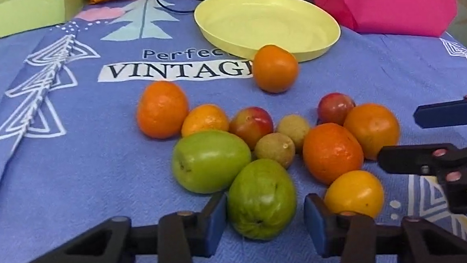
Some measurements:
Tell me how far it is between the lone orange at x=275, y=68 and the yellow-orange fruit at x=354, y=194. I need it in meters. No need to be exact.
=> About 0.14 m apart.
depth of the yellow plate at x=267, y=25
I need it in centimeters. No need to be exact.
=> Its depth is about 38 cm.
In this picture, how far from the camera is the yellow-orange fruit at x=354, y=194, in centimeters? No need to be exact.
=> 16 cm.
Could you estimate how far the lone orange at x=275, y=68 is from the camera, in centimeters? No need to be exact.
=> I'd say 26 cm.
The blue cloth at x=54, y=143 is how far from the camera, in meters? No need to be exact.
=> The camera is 0.19 m from the blue cloth at x=54, y=143.
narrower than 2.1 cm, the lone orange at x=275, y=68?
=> No
